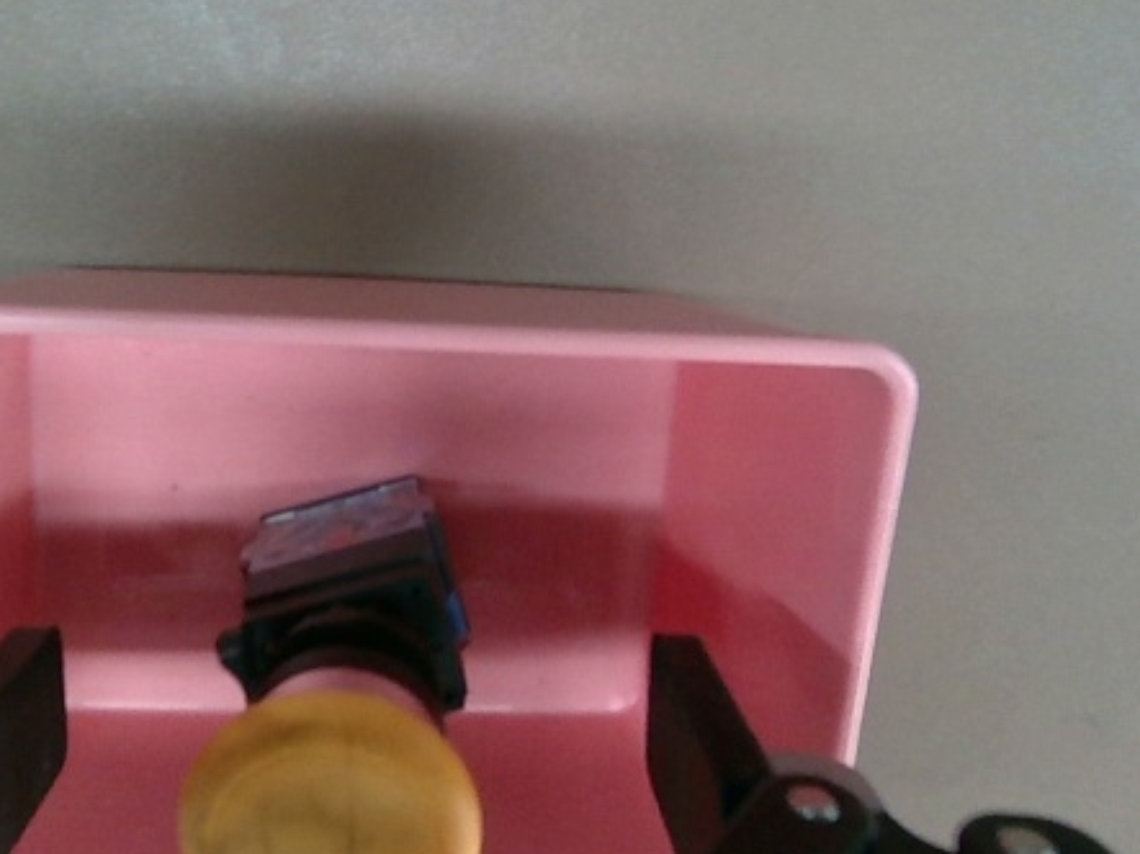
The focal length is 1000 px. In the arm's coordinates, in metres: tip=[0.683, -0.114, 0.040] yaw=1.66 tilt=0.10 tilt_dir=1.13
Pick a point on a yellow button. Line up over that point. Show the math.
Yellow button: pixel (328, 819)
Going straight down, the gripper lands at: (365, 659)
Error right in the image: about -0.007 m
Error up in the image: about 0.004 m
Image right, in the arm's axes = (cos(yaw), sin(yaw)) = (cos(1.66), sin(1.66)) = (-0.089, 0.996)
Image up, in the arm's axes = (-sin(yaw), cos(yaw)) = (-0.996, -0.089)
Move = error right * image right + error up * image up = -0.007 * (-0.089, 0.996) + 0.004 * (-0.996, -0.089) = (-0.003, -0.007) m
Target = tip + move = (0.683, -0.114) + (-0.003, -0.007) = (0.680, -0.121) m
Distance to move = sqrt((-0.003)^2 + (-0.007)^2) = 0.008 m
Lined up to begin with (within 0.02 m)? 0.008 < 0.02, so yes
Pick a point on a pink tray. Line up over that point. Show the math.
Pink tray: pixel (773, 477)
Going straight down, the gripper lands at: (365, 659)
Error right in the image: about 0.068 m
Error up in the image: about 0.028 m
Image right, in the arm's axes = (cos(yaw), sin(yaw)) = (cos(1.66), sin(1.66)) = (-0.089, 0.996)
Image up, in the arm's axes = (-sin(yaw), cos(yaw)) = (-0.996, -0.089)
Move = error right * image right + error up * image up = 0.068 * (-0.089, 0.996) + 0.028 * (-0.996, -0.089) = (-0.034, 0.065) m
Target = tip + move = (0.683, -0.114) + (-0.034, 0.065) = (0.649, -0.049) m
Distance to move = sqrt((-0.034)^2 + 0.065^2) = 0.073 m
Lined up to begin with (within 0.02 m)? 0.073 >= 0.02, so no
